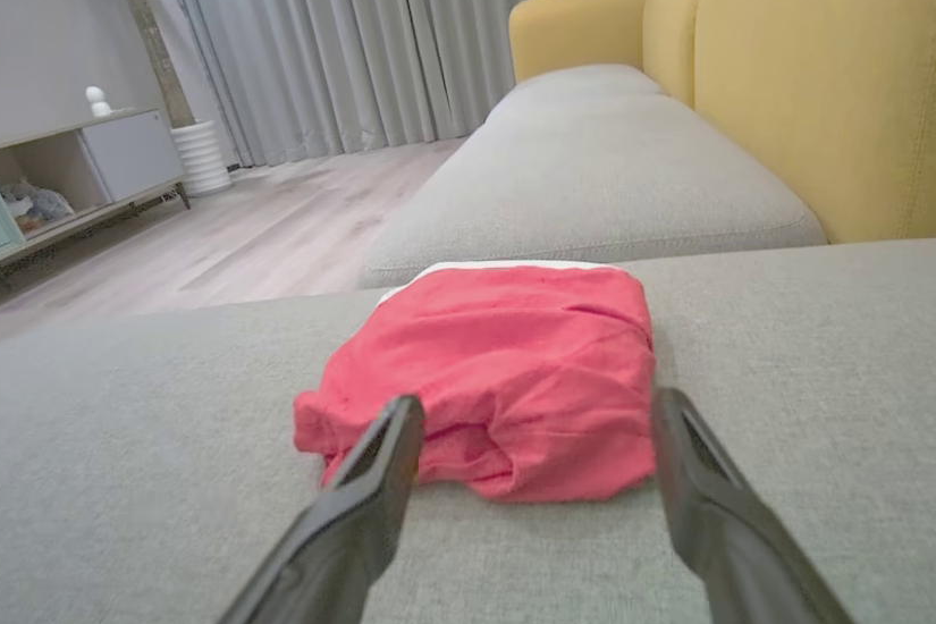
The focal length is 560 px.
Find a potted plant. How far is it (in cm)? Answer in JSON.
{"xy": [196, 142], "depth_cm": 297.4}
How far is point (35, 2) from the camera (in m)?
2.40
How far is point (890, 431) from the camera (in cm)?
23.3
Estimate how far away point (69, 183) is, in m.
2.33
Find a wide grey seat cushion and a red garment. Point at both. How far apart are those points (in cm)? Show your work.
Wide grey seat cushion: pixel (596, 176), depth ≈ 72.7 cm
Red garment: pixel (514, 344), depth ≈ 25.5 cm
Offset across the image ≈ 25.6 cm
Depth offset = 72.7 - 25.5 = 47.2 cm
Distance = sqrt(offset across the image^2 + depth offset^2) = sqrt(25.6^2 + 47.2^2) = 53.7 cm
